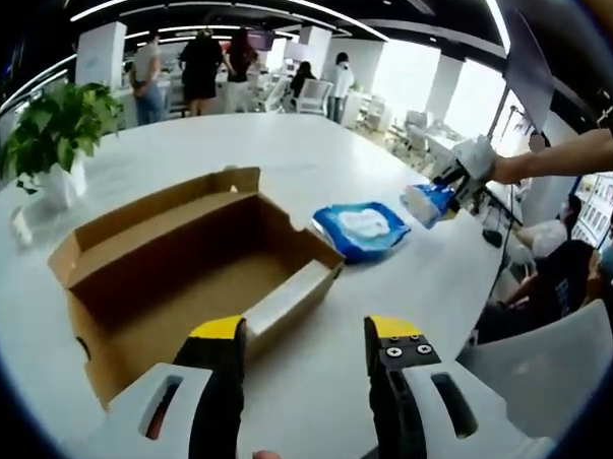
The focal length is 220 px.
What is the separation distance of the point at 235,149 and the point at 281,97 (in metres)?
2.538

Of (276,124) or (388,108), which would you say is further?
(388,108)

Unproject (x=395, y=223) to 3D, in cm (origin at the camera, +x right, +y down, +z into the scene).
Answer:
(17.8, -1.1, 40.4)

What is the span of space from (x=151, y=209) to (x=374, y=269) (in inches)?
15.51

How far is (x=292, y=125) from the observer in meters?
0.867

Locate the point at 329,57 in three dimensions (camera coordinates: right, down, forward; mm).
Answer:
(675, -4986, 4751)

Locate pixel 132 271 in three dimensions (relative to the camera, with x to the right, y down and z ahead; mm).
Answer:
(-198, 50, 183)

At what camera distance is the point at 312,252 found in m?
0.261

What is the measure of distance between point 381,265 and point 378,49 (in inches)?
247.55

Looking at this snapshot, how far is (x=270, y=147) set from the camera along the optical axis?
63.5cm

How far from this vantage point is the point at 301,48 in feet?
9.531

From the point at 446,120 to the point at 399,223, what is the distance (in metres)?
4.940

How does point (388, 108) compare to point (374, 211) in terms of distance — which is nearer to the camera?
point (374, 211)

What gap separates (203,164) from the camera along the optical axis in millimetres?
491

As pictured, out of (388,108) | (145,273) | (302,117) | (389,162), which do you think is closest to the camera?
(145,273)

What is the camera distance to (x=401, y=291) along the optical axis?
31.9 cm

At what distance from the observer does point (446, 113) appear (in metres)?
3.522

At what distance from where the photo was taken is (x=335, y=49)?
4.592m

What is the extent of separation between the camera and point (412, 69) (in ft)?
12.195

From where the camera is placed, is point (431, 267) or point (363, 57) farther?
point (363, 57)

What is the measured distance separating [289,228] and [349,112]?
4.377 metres

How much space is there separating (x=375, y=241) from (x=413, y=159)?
3604mm

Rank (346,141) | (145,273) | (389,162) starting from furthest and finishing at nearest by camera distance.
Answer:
1. (346,141)
2. (389,162)
3. (145,273)
